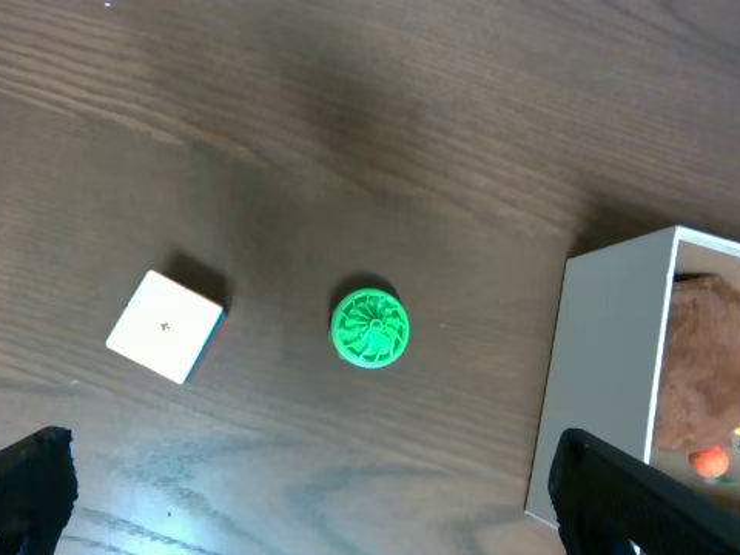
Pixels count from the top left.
How far must the arm move sideways so the gripper is aligned with the brown plush located at 722,361? (in inches) Roughly is fine. Count left as positive.
-10
What's the approach-axis offset to the green round toy located at 369,326 from the fingertips? (in inches) Roughly is fine.
8
What is the remaining forward travel for the fingers to reach the brown plush located at 722,361? (in inches) Roughly is fine.
7
